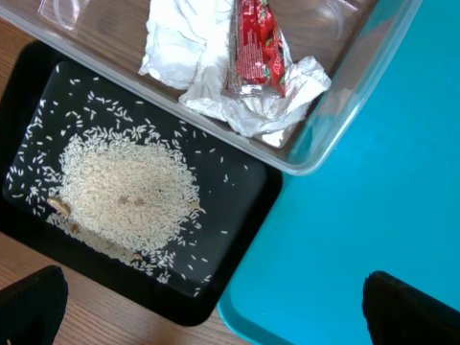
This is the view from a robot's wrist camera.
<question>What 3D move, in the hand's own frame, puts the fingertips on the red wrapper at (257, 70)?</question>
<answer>right 1.4 inches / up 1.4 inches / forward 8.0 inches</answer>
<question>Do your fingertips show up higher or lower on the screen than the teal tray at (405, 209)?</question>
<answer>lower</answer>
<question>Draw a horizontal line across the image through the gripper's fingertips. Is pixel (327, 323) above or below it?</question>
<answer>below</answer>
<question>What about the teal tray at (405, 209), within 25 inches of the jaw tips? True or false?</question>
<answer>true</answer>
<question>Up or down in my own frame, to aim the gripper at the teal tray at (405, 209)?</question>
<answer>down</answer>
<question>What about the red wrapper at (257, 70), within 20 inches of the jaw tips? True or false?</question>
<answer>true</answer>
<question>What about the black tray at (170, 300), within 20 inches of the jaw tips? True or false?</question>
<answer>true</answer>
